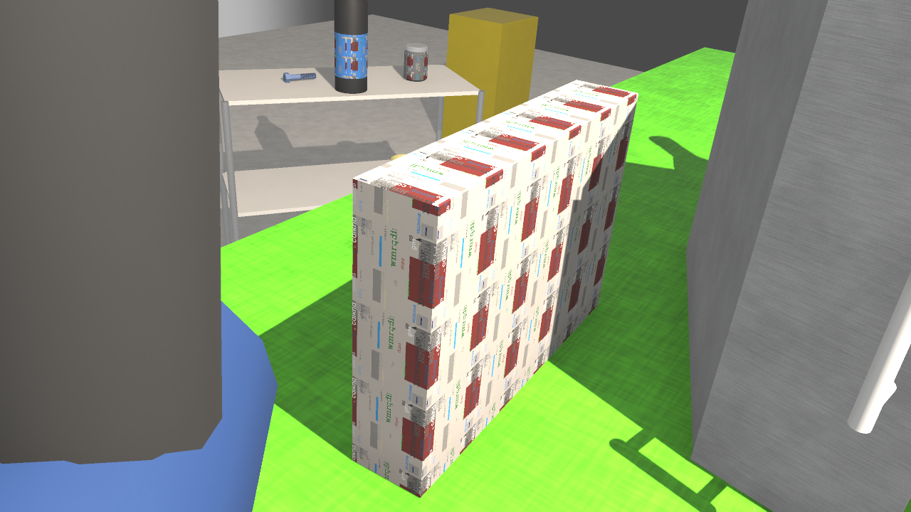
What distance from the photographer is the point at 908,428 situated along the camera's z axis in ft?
1.196

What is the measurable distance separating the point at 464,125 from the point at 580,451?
2983mm

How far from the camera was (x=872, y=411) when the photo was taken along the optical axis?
341mm

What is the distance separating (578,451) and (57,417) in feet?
1.221

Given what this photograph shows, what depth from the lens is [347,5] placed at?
1824mm

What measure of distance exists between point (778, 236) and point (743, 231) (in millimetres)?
67

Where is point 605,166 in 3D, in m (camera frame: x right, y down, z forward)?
(0.112, -0.068, 0.537)

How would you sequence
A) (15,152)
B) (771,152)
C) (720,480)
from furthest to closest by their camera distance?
1. (720,480)
2. (771,152)
3. (15,152)

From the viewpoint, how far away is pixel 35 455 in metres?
0.164

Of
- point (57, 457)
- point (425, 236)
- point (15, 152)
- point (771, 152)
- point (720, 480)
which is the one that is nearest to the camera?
point (15, 152)

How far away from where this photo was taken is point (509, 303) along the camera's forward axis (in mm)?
457

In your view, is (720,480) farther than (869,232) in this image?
Yes

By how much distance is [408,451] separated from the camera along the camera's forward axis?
0.420 m

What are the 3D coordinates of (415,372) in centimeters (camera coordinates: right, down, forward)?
(-2.2, 6.4, 39.1)

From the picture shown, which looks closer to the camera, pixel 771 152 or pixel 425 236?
pixel 425 236

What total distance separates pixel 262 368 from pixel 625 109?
1.233 feet

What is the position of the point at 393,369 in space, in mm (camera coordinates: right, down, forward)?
(-34, 64, 400)

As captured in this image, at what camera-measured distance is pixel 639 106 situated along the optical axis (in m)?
1.236

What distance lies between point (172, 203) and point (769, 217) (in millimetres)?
328

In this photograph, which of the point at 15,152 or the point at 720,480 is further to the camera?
the point at 720,480

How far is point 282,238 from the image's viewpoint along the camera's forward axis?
0.715 meters

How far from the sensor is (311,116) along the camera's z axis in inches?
147.55

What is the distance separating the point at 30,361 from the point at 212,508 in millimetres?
61
